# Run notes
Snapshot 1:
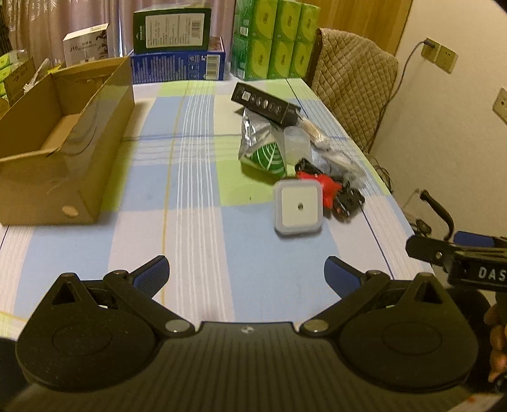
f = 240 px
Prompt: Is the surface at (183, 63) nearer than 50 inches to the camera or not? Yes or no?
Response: yes

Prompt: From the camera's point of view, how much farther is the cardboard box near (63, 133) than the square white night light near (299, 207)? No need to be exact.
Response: 4 inches

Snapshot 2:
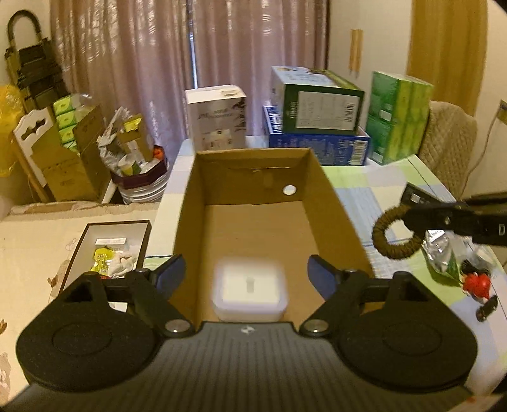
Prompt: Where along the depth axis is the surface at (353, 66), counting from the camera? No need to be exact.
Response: 37 inches

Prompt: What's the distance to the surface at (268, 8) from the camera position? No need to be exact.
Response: 42 inches

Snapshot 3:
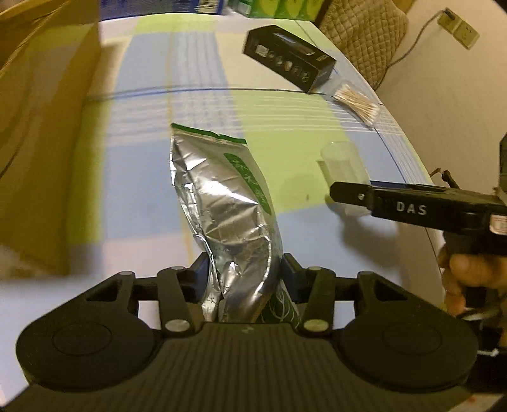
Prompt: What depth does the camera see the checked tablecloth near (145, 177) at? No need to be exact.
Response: 8 inches

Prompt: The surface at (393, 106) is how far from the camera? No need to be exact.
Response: 31 inches

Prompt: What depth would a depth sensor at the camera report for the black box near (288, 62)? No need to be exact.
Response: 12 inches

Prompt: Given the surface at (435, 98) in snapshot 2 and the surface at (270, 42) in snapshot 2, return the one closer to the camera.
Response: the surface at (435, 98) in snapshot 2

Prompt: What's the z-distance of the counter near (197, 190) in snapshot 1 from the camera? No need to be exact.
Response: 13 inches

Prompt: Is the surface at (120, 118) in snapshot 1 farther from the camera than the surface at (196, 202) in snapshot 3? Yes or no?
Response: yes

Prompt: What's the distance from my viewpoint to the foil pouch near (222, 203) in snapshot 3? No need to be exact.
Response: 6 inches

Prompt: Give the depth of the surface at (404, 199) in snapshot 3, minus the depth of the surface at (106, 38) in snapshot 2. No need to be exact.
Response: -37 inches

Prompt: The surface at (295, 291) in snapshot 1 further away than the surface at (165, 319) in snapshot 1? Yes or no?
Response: yes

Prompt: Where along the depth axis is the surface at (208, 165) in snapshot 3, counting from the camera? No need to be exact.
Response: 6 inches

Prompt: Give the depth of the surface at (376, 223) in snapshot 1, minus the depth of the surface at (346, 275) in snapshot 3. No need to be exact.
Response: 6 inches

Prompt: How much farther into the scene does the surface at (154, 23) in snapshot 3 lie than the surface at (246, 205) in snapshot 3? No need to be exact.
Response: 7 inches

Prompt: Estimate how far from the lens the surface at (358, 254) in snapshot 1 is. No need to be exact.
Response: 12 inches

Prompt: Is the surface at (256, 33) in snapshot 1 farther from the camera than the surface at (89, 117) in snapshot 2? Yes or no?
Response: no

